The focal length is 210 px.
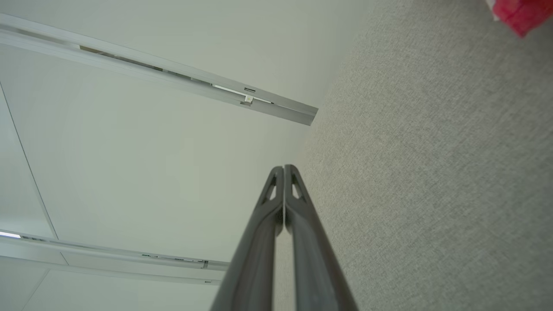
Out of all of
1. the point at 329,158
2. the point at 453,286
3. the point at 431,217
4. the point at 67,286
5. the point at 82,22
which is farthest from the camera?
the point at 67,286

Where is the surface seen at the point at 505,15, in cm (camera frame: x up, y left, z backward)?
(8.5, -14.1, -12.2)

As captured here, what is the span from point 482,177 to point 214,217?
104.6 centimetres

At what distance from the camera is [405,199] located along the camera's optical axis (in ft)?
0.55

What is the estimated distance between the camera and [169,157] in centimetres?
82.1

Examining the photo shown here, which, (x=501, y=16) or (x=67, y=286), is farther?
(x=67, y=286)

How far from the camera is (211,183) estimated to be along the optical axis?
0.91m

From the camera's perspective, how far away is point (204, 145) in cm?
80.1

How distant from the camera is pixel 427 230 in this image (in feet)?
0.48

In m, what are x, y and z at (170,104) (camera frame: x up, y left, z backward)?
(0.162, 0.354, -0.703)

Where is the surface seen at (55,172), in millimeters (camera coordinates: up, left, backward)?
(-77, 893, -821)

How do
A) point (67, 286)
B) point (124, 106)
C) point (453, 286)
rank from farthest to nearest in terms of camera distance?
point (67, 286) > point (124, 106) > point (453, 286)

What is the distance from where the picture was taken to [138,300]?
44.72 inches

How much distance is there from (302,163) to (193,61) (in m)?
0.47

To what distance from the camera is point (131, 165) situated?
0.82m

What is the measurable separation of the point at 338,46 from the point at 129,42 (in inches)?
23.65

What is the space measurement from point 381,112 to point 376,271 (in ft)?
0.49

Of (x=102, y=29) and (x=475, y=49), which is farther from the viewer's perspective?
(x=102, y=29)

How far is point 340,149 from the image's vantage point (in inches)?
10.85

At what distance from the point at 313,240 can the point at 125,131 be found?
87.8 centimetres

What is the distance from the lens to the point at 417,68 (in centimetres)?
18.7

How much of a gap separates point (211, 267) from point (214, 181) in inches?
24.98

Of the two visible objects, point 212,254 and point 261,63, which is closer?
point 261,63
